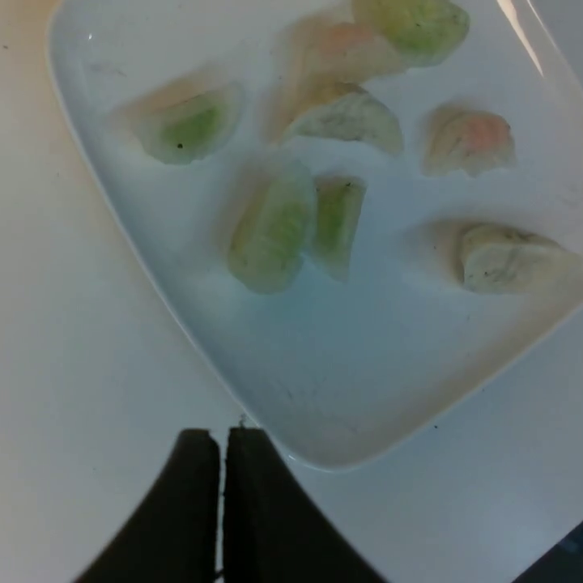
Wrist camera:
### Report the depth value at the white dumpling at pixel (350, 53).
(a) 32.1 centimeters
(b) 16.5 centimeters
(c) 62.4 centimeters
(a)

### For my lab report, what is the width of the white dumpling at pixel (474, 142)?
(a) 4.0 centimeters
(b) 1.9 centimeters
(a)

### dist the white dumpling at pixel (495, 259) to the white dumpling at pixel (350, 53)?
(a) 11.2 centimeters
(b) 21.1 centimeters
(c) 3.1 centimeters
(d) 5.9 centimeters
(a)

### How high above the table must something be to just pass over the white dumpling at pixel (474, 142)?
1.9 centimeters

